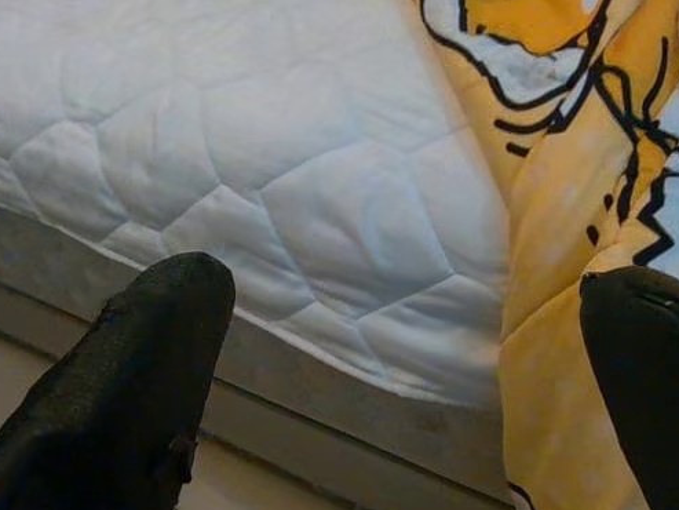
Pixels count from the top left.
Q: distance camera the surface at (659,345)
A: Approximately 0.077 m.
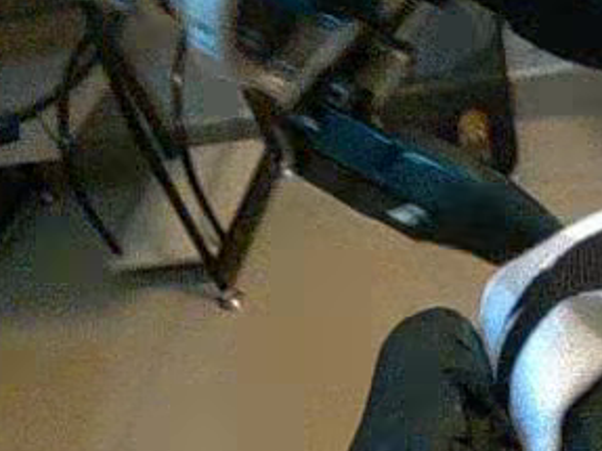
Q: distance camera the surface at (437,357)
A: Approximately 0.078 m.
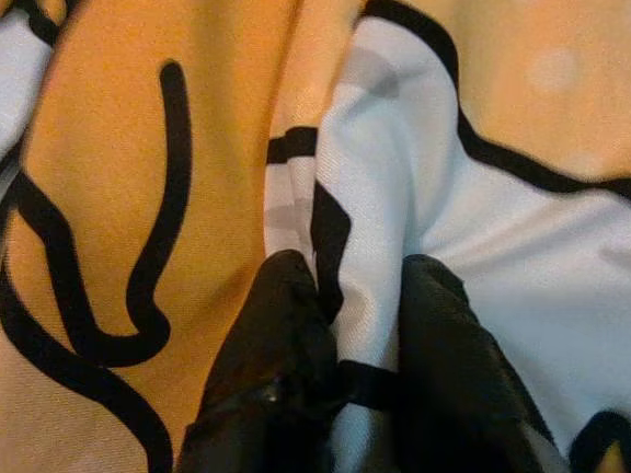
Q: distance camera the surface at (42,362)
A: Approximately 0.090 m.
